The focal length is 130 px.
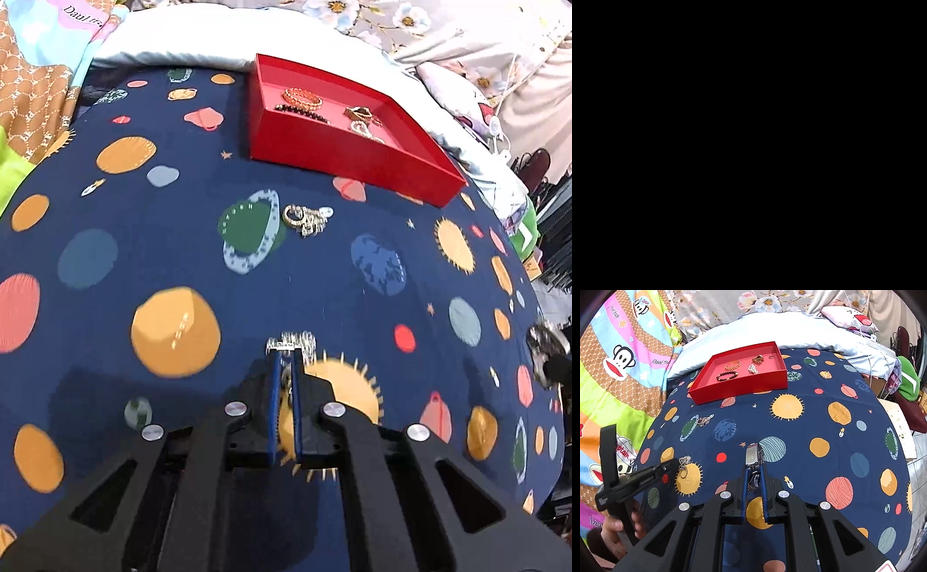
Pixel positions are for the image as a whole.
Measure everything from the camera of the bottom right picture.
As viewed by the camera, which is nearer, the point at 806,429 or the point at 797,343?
the point at 806,429

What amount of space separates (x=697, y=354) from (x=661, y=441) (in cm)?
48.3

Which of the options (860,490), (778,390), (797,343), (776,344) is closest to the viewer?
(860,490)

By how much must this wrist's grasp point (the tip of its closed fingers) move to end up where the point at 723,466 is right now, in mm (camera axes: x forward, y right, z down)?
(89, -53, 15)

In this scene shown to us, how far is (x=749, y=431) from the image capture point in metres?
0.248

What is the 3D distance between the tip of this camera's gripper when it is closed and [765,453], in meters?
0.088

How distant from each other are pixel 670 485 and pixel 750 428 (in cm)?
19.7

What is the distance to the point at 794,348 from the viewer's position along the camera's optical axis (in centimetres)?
39.9

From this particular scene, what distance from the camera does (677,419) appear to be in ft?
1.068

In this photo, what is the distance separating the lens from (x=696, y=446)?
0.257m

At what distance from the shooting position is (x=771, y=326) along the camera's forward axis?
1.951ft

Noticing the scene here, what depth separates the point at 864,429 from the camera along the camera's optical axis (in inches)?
7.50

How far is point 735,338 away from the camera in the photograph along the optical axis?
540mm

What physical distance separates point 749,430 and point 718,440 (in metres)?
0.065

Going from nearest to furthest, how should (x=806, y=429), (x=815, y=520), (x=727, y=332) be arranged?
(x=815, y=520)
(x=806, y=429)
(x=727, y=332)

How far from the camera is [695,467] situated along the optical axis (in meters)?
0.228

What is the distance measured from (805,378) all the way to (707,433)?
266mm

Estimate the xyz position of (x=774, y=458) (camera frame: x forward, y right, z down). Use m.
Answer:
(0.206, 0.031, 0.036)

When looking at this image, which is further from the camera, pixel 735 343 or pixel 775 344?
pixel 735 343

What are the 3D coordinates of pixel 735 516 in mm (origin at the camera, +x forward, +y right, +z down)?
(66, -11, 46)

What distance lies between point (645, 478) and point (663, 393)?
0.490 meters

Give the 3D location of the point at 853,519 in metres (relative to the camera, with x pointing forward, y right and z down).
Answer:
(0.121, 0.140, 0.117)

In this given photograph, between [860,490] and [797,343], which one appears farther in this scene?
[797,343]

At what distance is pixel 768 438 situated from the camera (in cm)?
22.9

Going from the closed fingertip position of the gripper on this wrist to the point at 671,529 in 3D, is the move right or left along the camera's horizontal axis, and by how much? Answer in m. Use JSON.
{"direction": "left", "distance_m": 0.046}

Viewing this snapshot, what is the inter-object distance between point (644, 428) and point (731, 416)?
38.4 centimetres

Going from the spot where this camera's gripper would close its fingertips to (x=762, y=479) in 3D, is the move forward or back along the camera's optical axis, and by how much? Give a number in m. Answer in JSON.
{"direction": "back", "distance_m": 0.031}
